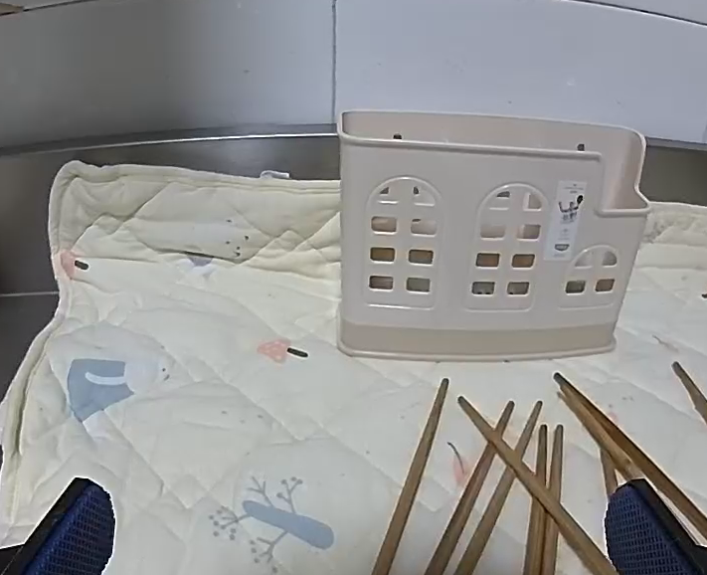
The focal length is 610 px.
The depth of point <130, 570> is 24.2 cm.
Of the pair point <85, 74> and point <454, 475>, the one farther out is point <85, 74>.
From the lens, point <309, 520> is about 27.6 cm away.
The range from the camera to point <499, 82> is 44.1 cm.
Along the camera's viewing axis, point <578, 324> is 38.1 cm out.
The depth of point <139, 294> is 41.3 cm.
As the crow flies, point <139, 294> to point <499, 82> is 30.8 cm.
